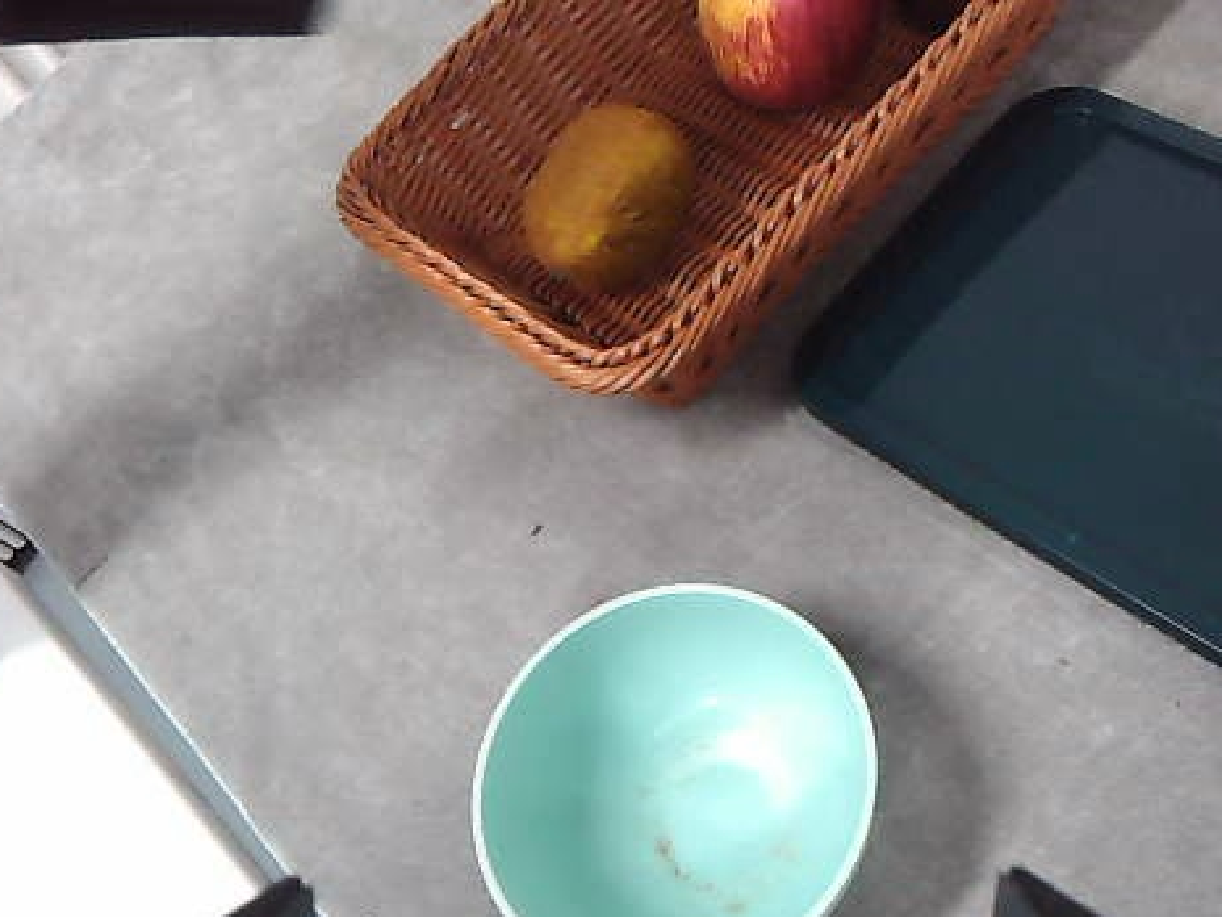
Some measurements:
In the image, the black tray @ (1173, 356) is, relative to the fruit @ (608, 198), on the right.
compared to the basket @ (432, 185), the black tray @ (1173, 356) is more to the right in this shot.
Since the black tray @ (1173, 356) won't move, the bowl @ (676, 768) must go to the right in the image to meet it.
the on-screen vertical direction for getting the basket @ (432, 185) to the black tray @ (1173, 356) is down
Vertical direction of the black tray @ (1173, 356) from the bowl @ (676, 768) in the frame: up
